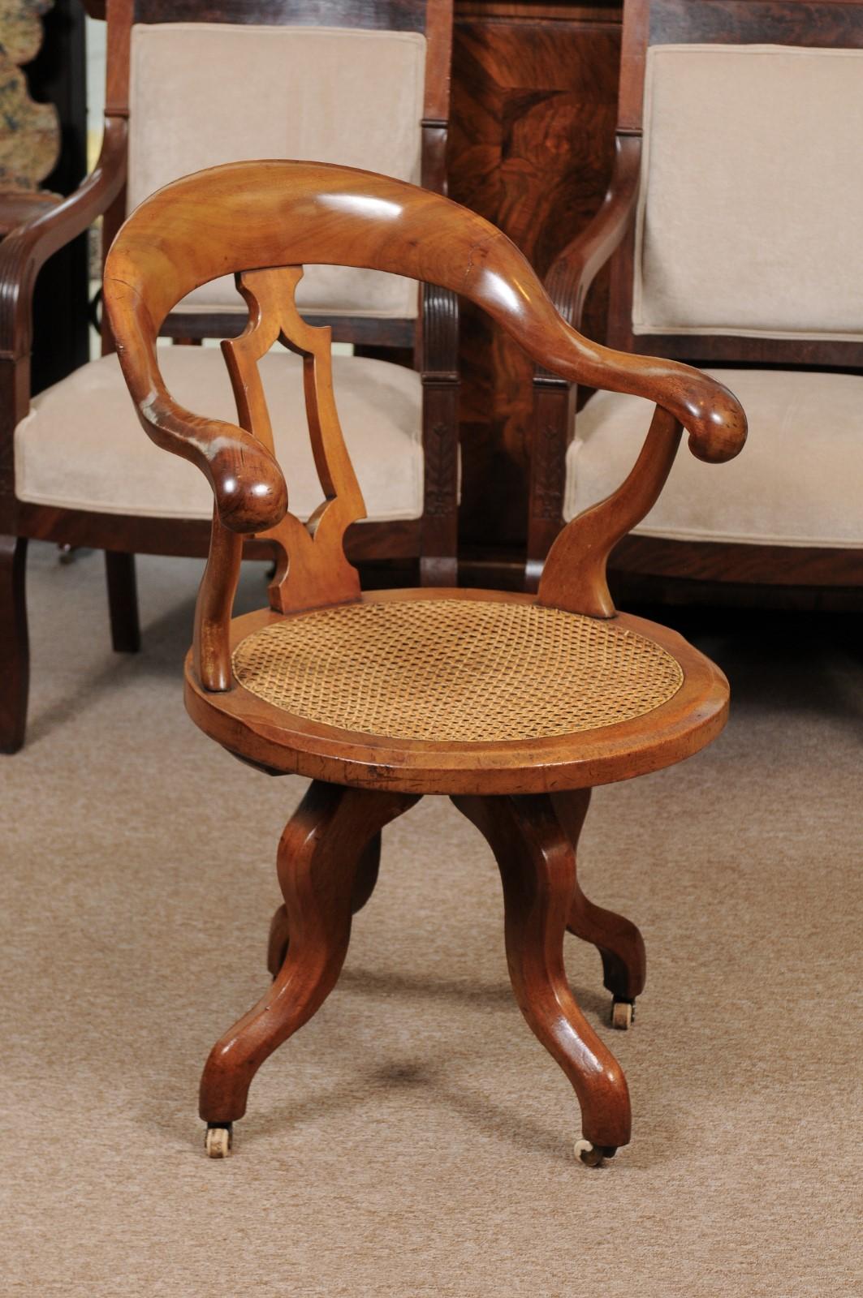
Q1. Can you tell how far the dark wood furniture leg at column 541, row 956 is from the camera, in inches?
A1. Around 84.1 in.

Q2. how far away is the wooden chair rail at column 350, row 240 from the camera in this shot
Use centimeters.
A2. 228.3 cm.

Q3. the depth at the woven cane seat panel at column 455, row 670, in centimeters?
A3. Close to 215.1 cm.

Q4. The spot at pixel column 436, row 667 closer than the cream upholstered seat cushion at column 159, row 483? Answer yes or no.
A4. yes

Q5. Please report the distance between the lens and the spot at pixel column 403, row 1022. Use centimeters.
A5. Approximately 239.1 cm.

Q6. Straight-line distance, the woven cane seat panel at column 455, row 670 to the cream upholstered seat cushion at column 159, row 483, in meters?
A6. My estimate is 0.799 m.

